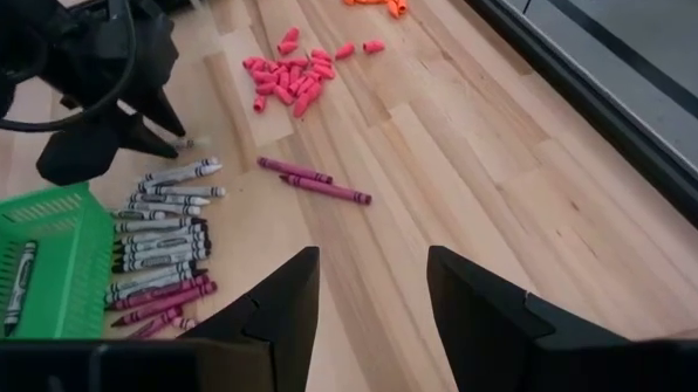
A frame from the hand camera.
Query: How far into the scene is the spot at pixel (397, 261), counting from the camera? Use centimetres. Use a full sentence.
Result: From the lens, the spot at pixel (397, 261) is about 31.0 centimetres away.
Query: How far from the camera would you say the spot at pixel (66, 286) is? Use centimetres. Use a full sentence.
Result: The spot at pixel (66, 286) appears at a camera distance of 27.6 centimetres.
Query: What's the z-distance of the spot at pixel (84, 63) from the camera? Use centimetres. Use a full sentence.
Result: The spot at pixel (84, 63) has a depth from the camera of 28.5 centimetres.
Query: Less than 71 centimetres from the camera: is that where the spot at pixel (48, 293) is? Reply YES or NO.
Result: YES
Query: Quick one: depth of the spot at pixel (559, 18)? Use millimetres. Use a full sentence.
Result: Seen from the camera, the spot at pixel (559, 18) lies at a depth of 1634 millimetres.
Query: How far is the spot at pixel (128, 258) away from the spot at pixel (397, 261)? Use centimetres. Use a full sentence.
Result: The distance of the spot at pixel (128, 258) from the spot at pixel (397, 261) is about 23.9 centimetres.
